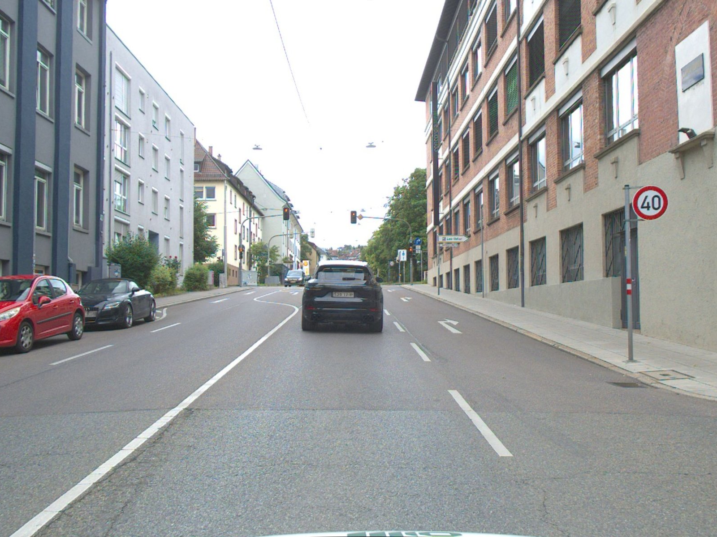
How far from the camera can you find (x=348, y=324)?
17.0 m

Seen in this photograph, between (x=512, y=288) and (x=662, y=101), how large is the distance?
15.4 meters

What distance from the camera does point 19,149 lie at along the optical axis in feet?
73.9

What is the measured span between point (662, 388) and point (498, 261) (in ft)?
76.0

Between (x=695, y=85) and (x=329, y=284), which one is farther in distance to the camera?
(x=329, y=284)

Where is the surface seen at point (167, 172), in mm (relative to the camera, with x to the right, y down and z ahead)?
(-13567, -6549, 51618)

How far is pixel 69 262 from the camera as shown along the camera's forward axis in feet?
86.8

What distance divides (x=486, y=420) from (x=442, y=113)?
152ft

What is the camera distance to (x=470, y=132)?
3974cm

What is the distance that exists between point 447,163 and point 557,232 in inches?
1094

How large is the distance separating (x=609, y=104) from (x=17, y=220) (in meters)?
17.8

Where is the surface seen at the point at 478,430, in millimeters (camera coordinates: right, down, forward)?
(1147, 1476, 6891)

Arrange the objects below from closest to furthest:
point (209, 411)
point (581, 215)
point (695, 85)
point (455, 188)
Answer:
point (209, 411)
point (695, 85)
point (581, 215)
point (455, 188)

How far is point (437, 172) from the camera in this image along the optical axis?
168 ft

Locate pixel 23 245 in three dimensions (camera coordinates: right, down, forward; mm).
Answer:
(-10406, -690, 22560)

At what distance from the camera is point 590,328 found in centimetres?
1840

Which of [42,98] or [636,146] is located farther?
[42,98]

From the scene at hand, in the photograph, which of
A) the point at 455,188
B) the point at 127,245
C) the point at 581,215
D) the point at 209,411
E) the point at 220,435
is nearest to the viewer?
the point at 220,435

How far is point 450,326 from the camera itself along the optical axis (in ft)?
67.6

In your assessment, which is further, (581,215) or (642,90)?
(581,215)

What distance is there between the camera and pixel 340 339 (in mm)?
15722

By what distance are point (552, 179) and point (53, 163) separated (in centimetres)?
1710

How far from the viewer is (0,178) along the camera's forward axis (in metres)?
22.4
